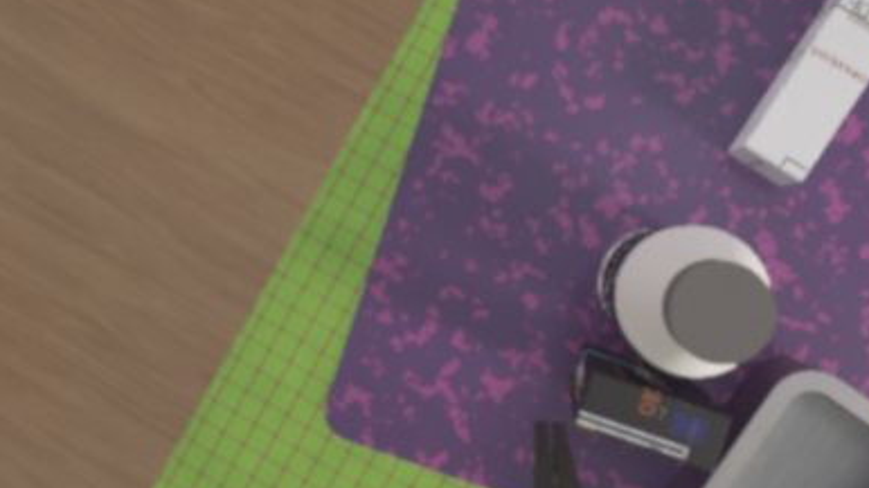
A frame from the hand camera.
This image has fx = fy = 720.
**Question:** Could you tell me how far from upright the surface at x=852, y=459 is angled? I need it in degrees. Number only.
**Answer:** 90

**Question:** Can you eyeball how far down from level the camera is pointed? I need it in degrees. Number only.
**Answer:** 82

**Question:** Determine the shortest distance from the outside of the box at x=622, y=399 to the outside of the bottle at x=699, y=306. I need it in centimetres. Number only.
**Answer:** 1.0

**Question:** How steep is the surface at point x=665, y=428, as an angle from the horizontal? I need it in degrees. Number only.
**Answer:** 0

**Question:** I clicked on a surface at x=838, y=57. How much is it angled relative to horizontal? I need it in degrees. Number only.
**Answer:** 0

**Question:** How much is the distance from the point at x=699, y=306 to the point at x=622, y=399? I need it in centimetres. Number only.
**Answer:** 6.5

